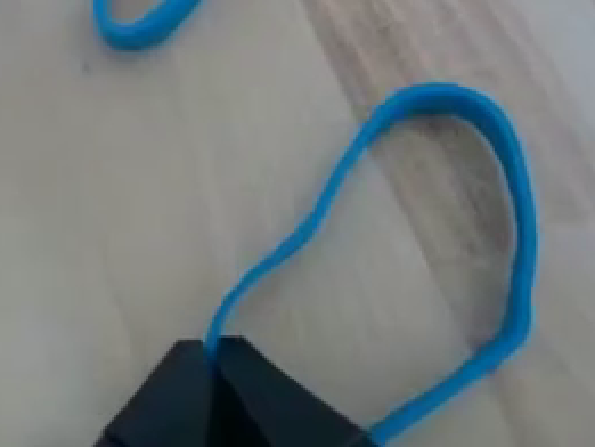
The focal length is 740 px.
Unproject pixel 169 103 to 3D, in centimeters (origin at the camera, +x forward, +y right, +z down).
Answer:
(10.2, -1.8, -1.7)

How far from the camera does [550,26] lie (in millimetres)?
111

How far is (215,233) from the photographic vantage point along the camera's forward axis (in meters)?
0.098

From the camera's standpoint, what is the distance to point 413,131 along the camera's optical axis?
105mm

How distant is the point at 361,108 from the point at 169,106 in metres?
0.026

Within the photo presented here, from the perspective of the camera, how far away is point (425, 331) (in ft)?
0.321

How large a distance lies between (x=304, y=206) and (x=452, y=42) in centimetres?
3.2

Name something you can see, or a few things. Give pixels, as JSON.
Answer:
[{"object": "blue rubber band", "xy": [438, 265]}]

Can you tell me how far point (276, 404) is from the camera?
84mm

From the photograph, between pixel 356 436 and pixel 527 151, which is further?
pixel 527 151

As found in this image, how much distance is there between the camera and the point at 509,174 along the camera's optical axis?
103 mm

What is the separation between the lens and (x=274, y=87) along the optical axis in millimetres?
104

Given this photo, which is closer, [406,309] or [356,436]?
[356,436]

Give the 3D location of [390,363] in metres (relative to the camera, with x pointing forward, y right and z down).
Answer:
(0.096, 0.011, 0.018)

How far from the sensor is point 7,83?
3.92 inches
